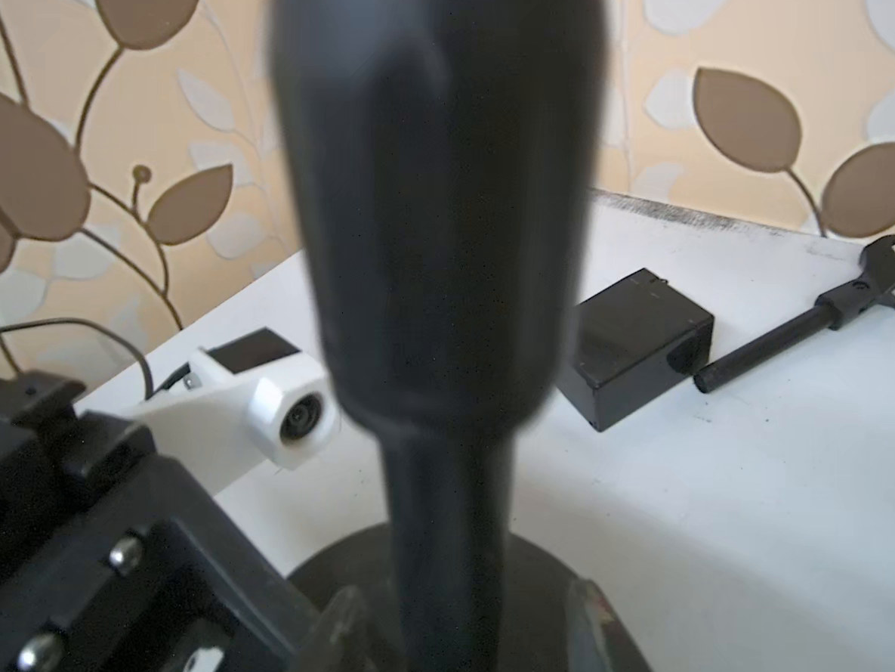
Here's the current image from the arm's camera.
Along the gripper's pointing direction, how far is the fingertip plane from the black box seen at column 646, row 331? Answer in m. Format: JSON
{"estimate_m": 0.253}

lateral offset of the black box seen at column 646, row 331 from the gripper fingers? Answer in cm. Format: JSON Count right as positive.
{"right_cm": 12.7}

